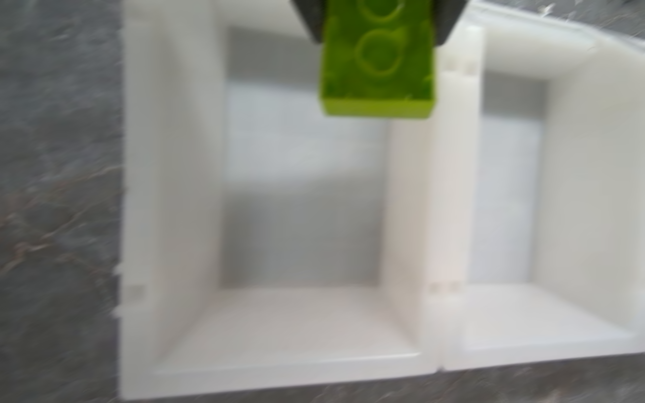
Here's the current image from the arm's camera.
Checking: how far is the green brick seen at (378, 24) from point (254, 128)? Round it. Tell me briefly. About 0.12 m, straight-line.
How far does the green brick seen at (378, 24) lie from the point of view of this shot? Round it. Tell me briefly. 0.08 m from the camera.
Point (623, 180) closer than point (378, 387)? Yes
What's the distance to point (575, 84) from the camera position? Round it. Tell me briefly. Depth: 0.16 m.
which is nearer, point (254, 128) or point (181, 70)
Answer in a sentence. Point (181, 70) is nearer the lens.
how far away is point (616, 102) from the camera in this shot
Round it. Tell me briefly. Maybe 0.14 m.
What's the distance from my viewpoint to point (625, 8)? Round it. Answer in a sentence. Its depth is about 0.19 m.
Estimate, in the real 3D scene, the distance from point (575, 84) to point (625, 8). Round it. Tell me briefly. roughly 0.11 m
